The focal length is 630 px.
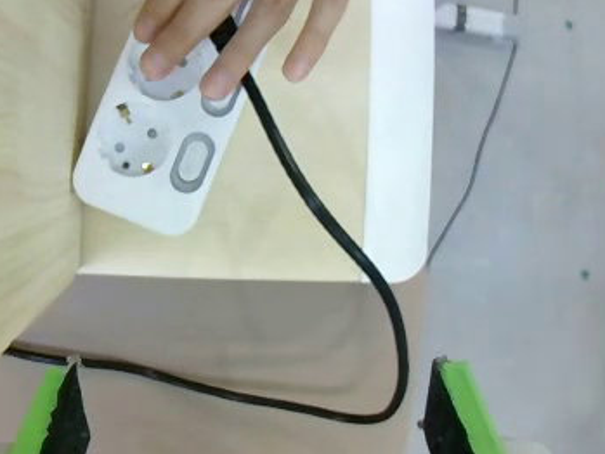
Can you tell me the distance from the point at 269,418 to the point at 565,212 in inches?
47.79

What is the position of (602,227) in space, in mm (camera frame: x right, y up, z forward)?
(751, -7, 1458)

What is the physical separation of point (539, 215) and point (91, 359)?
4.090ft

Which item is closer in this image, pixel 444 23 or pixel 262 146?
pixel 262 146

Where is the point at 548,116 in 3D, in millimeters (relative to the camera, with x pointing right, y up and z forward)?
(586, 254, 1403)

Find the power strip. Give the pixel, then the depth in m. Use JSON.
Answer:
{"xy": [158, 148], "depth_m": 0.311}

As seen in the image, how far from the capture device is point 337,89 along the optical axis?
0.363 metres

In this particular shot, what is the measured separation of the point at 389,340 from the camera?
1.445ft

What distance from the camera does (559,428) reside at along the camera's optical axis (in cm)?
150.0

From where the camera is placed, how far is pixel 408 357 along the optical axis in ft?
1.364

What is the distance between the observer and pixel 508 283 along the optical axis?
1.434m

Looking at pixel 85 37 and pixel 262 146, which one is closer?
pixel 85 37

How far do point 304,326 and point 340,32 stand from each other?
19.7cm

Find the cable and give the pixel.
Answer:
(333, 227)

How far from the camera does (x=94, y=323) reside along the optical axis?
40.5 cm

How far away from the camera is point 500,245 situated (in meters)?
1.420

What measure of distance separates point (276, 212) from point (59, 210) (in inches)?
4.99

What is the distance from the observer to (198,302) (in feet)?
1.363

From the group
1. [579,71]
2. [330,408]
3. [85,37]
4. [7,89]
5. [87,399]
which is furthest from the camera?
[579,71]
